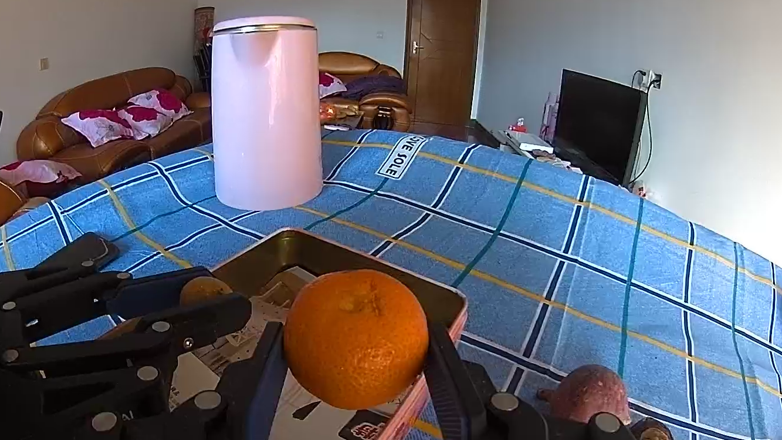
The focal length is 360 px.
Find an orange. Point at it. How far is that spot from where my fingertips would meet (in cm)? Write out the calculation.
Where the fingertips would meet: pixel (356, 337), depth ≈ 12.9 cm
Orange: pixel (355, 339), depth ≈ 9.5 cm
Ahead = object depth − fingertip depth = 9.5 − 12.9 = -3.4 cm
Right of the fingertips ≈ 0.0 cm
Down from the fingertips ≈ -0.9 cm
Distance = √(ahead² + right² + down²) = √((-3.4)² + 0.0² + (-0.9)²) = 3.5 cm
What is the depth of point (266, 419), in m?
0.083
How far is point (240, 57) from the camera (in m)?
0.322
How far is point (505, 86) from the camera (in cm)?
313.8
